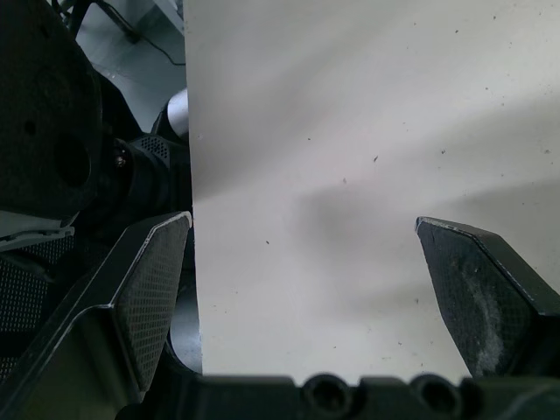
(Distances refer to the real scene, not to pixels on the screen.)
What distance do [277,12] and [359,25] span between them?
4.9 cm

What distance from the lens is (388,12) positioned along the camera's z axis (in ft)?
0.48

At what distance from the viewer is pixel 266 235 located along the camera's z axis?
0.486 feet

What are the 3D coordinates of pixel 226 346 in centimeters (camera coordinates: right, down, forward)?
(-2.3, 5.7, 14.5)

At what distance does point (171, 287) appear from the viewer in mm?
89

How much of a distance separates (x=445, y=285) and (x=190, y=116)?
153 millimetres

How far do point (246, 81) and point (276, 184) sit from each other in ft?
0.20

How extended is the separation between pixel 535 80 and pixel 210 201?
139 mm

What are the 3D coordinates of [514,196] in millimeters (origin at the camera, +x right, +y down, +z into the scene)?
(76, -5, 109)

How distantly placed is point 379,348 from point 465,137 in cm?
8.1

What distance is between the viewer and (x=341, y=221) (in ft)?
0.44

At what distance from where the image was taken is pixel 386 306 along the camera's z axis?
0.380 ft

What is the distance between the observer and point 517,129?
11.5cm

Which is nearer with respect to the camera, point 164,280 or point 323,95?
point 164,280

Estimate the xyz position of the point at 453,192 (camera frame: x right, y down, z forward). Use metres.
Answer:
(0.060, -0.007, 0.118)

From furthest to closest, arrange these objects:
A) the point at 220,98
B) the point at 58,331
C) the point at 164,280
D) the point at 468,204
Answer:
the point at 220,98, the point at 468,204, the point at 164,280, the point at 58,331

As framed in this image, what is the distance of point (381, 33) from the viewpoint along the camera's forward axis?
5.73 inches

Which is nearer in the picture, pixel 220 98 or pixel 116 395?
pixel 116 395

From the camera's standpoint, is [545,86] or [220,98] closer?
[545,86]

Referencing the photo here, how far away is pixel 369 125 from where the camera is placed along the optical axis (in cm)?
13.8

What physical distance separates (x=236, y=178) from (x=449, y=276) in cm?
10.4

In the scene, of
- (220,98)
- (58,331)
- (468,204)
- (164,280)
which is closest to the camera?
(58,331)

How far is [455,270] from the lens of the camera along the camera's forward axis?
83 mm
